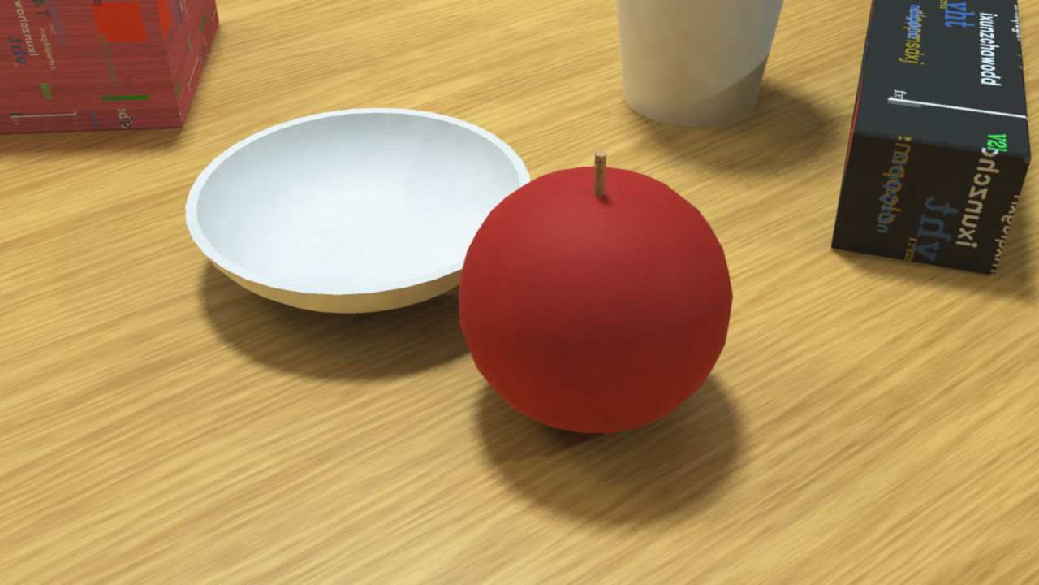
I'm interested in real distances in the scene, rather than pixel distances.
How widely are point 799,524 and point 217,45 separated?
307mm

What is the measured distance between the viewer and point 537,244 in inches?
9.50

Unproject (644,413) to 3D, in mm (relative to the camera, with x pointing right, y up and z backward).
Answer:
(28, -27, -250)

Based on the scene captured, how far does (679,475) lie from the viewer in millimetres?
262

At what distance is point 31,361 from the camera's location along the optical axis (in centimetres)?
29.5

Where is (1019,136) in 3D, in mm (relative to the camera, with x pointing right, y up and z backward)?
(136, 42, -306)

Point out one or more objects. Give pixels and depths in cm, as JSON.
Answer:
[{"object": "bowl", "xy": [351, 207], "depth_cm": 34.6}]

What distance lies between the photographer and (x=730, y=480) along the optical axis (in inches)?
10.26

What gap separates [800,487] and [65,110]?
277mm

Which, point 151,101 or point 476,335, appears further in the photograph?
point 151,101

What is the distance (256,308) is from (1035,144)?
0.265 meters

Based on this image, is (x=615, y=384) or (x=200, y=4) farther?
(x=200, y=4)

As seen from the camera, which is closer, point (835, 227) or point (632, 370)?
point (632, 370)

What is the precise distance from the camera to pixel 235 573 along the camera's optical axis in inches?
9.45

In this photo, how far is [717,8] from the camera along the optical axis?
36.0 centimetres

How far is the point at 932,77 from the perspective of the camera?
334 millimetres

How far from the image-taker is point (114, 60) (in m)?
0.376

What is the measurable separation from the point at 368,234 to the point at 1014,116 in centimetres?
18.8
